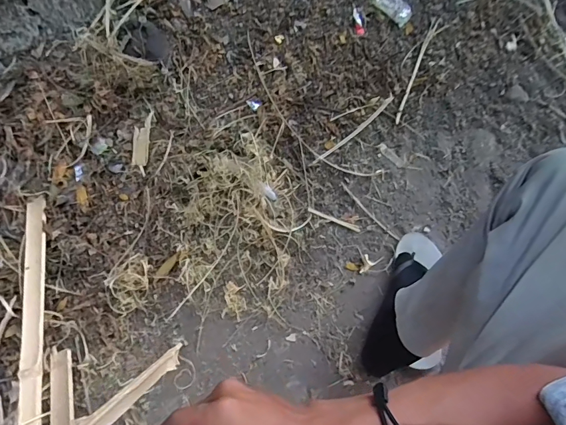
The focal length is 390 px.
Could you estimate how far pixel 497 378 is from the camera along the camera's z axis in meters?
0.329

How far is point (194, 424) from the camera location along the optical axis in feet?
0.962

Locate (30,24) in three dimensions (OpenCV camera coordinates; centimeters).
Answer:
(-48.3, -36.0, 73.6)

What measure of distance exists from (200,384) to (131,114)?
0.536 m

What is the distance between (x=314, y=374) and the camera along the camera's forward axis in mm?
705

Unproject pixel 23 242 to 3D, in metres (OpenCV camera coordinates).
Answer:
(-0.471, 0.054, 0.700)

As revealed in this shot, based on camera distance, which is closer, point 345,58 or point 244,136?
point 244,136

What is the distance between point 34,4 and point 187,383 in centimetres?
75.7

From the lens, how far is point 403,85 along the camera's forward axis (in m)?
0.917

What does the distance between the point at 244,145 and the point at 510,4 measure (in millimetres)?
844

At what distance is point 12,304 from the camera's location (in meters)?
0.671

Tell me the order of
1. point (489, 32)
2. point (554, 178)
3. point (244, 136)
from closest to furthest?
point (554, 178) < point (244, 136) < point (489, 32)

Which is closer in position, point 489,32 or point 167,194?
point 167,194

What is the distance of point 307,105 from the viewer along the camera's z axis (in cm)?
86.8

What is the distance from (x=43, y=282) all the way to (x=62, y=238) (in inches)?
3.42

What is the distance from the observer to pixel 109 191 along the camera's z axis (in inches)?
29.48

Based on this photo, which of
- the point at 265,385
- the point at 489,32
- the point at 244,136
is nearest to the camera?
the point at 265,385

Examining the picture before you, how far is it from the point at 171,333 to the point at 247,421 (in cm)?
49.0

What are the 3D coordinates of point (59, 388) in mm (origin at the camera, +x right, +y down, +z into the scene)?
(-393, 309, 677)

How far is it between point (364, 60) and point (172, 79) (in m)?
0.443

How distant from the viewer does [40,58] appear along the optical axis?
757 millimetres

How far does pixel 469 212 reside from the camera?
2.700 feet

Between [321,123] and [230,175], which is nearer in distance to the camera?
[230,175]
